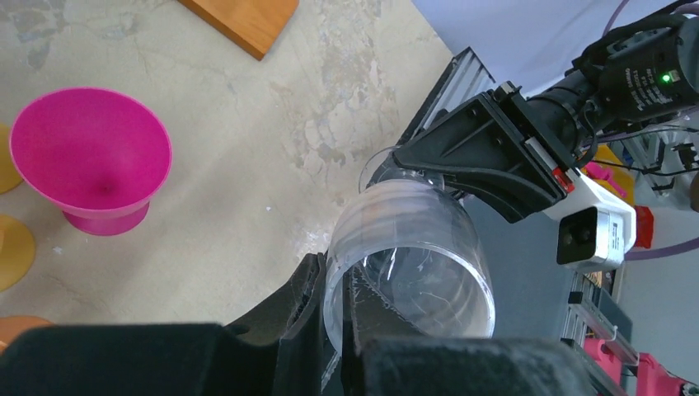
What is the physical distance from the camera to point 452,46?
761 millimetres

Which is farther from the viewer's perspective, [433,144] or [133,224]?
[133,224]

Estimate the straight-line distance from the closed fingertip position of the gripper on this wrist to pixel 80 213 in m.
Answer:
0.19

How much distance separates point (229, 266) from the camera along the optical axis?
1.345 feet

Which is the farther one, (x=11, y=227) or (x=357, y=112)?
(x=357, y=112)

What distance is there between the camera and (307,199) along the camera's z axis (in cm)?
48.4

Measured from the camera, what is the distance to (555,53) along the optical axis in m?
0.68

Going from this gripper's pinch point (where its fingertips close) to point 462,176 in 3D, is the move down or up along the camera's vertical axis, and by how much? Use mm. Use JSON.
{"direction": "up", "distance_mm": 44}

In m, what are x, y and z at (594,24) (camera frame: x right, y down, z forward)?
(0.420, -0.310, 0.613)

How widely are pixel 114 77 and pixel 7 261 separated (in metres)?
0.21

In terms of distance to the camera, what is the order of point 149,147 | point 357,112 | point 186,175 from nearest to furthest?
point 149,147 < point 186,175 < point 357,112

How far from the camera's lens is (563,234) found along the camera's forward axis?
0.28 m

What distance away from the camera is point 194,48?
1.444 ft

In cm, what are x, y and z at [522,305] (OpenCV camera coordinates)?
(32.1, 20.0, 67.6)

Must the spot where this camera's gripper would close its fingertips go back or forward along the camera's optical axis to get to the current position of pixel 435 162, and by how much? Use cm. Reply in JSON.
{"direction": "forward", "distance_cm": 12.1}

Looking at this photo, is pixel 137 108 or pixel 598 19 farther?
pixel 598 19

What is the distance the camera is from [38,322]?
0.31 m

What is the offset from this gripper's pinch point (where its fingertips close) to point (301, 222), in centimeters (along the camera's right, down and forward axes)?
(-6.3, 0.3, 32.4)

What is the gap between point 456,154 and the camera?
0.27 metres

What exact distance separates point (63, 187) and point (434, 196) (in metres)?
0.28

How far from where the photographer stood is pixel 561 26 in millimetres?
640

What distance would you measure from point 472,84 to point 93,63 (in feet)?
2.14

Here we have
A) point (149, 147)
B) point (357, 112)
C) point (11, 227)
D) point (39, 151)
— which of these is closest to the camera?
point (39, 151)

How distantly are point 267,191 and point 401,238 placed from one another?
364mm

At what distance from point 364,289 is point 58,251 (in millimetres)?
362

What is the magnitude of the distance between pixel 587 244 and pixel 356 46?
1.561ft

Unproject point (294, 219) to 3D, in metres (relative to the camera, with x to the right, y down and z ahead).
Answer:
(-0.079, 0.023, 0.468)
